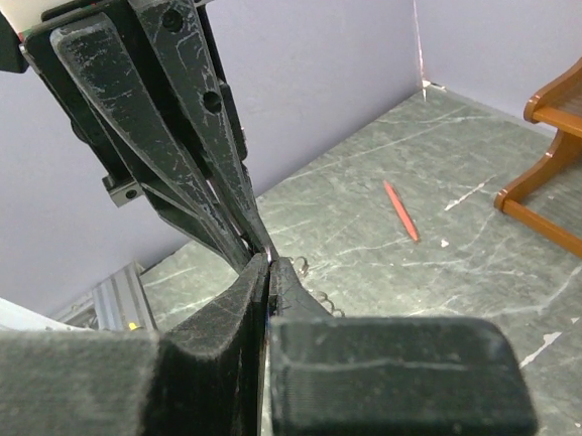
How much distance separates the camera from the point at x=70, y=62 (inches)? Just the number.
5
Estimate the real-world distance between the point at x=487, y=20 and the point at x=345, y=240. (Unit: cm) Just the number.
44
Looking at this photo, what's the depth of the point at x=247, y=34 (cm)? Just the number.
65
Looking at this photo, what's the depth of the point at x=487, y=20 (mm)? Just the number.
652
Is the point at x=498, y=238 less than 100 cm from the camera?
Yep.
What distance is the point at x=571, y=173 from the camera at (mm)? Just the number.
591
